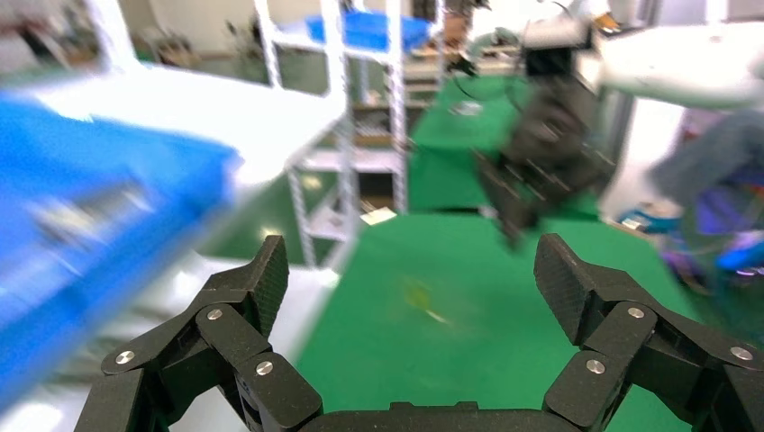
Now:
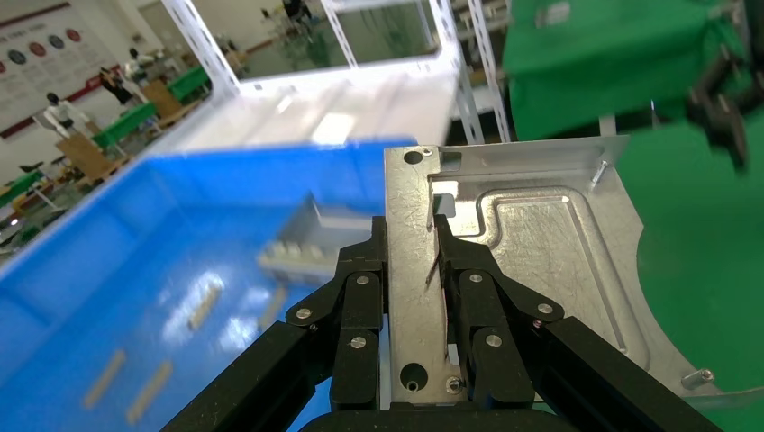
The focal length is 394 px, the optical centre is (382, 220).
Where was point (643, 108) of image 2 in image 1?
hidden
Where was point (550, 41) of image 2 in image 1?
[456, 129]
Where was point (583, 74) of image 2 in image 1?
[475, 163]
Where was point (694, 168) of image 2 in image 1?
[511, 256]
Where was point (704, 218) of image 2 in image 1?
[502, 296]
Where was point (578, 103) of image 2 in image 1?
[468, 187]
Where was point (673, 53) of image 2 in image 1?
hidden
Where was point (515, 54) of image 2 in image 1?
[425, 130]
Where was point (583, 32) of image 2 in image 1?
[483, 130]
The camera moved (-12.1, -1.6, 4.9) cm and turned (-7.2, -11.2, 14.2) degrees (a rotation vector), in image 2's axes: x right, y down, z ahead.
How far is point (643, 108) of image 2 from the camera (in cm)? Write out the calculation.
Match in image 1: hidden, so can't triangulate
Estimated depth ≈ 124.6 cm
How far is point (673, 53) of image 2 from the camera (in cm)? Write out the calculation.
Match in image 1: hidden, so can't triangulate
Estimated depth ≈ 111.2 cm
